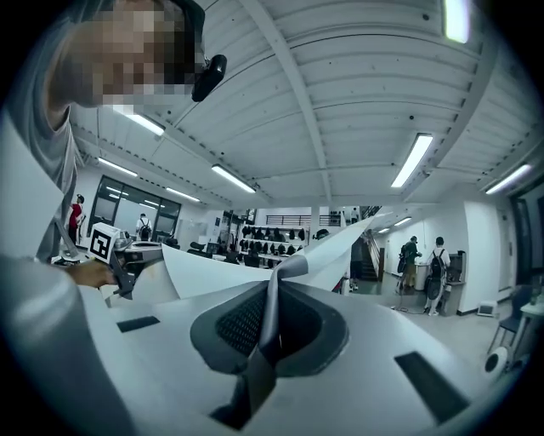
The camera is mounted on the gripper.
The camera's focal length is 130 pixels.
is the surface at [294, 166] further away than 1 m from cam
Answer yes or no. Yes.
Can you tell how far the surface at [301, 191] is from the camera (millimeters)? Approximately 3609 mm.
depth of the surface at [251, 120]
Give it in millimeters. Its depth is about 1556 mm.
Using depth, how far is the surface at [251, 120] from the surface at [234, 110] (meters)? Roughly 0.276 m in a straight line.
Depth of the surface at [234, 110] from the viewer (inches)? That's 54.9 in.
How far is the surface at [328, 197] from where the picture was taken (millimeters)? Estimated at 3289 mm.
